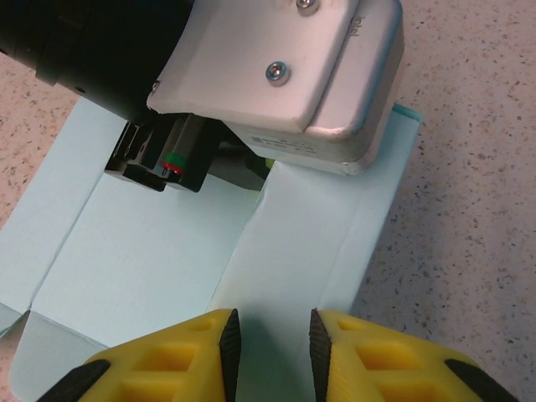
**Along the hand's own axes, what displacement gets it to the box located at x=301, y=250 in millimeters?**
The move that takes the tool tip to the box located at x=301, y=250, in its own frame, is 8 millimetres right, 16 millimetres up and 14 millimetres forward.

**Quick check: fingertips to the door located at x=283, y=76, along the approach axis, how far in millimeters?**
I can't spot any door.

